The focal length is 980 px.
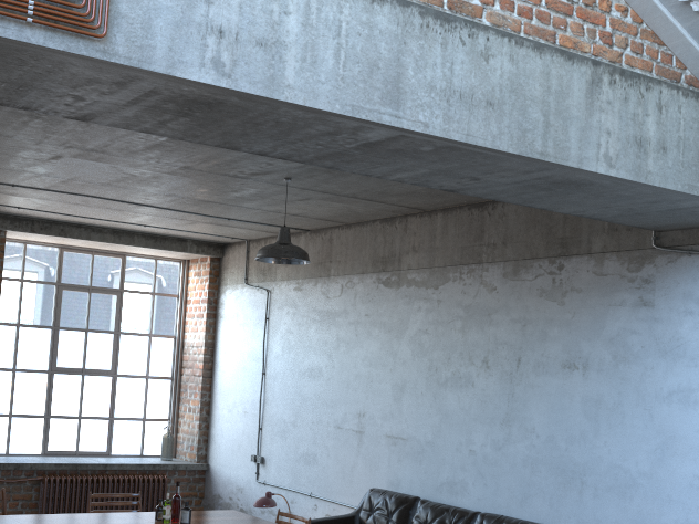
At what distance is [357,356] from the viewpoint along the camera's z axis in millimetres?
10871

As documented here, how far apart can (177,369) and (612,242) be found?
7634mm

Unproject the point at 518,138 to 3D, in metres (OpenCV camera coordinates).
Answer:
(0.92, -0.67, 5.47)

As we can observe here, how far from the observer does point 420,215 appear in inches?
404

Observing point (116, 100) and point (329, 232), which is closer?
point (116, 100)

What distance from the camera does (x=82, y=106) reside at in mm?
4836

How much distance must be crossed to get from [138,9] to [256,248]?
8839 mm

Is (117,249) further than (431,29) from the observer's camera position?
Yes

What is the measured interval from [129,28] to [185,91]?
0.44 m

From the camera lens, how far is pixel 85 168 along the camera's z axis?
8.81 m

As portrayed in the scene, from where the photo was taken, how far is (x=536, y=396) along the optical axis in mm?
8694

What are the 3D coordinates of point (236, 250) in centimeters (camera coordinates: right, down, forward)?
(-156, -16, 1341)

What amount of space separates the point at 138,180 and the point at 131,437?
18.2 ft

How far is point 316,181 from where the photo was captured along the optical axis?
8.93 m

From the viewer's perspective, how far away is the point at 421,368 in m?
9.97

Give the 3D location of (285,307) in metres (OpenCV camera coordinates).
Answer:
(-0.79, 0.57, 12.19)

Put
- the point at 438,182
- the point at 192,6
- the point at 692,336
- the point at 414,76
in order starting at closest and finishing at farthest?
1. the point at 192,6
2. the point at 414,76
3. the point at 438,182
4. the point at 692,336

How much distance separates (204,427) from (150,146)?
653 cm

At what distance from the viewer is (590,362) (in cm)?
827

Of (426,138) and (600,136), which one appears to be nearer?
(426,138)

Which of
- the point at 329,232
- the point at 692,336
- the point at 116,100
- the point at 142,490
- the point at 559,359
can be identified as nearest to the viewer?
the point at 116,100

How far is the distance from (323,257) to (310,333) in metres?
0.93

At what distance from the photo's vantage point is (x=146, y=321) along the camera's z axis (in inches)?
547
